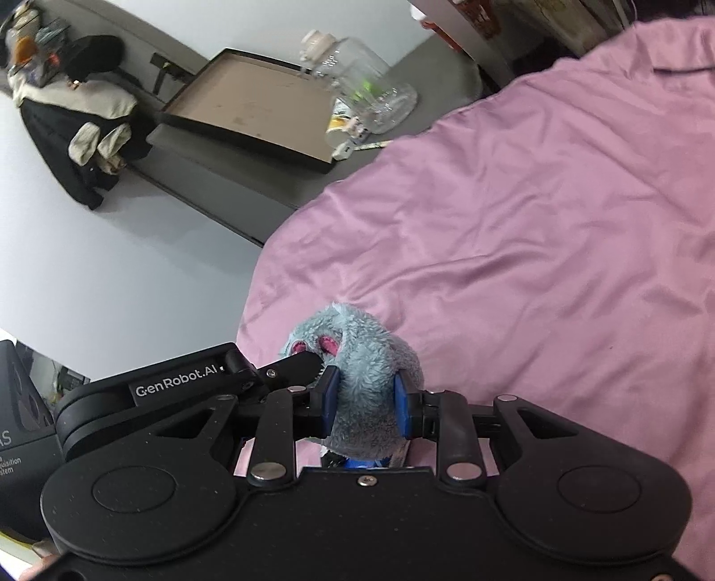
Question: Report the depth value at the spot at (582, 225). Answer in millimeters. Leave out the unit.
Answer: 190

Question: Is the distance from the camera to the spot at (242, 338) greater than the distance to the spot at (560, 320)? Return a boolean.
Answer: True

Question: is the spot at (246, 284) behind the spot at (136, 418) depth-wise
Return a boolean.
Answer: True

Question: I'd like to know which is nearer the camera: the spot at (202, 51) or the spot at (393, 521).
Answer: spot at (393, 521)

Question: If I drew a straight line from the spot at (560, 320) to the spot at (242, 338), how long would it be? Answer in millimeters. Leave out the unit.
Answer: 468

